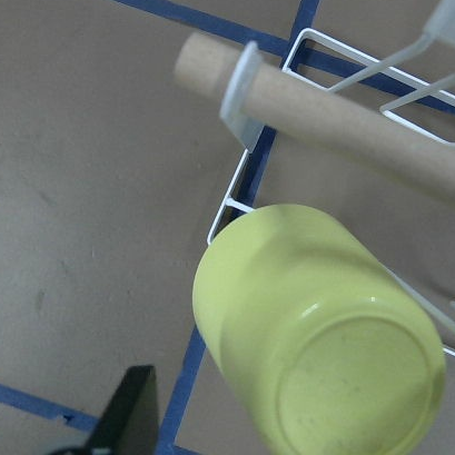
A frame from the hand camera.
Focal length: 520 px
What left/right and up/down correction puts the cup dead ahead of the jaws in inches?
Roughly 0.1 inches to the right and 0.6 inches up.

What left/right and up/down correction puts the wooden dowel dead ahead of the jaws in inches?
Roughly 0.0 inches to the right and 3.0 inches up.

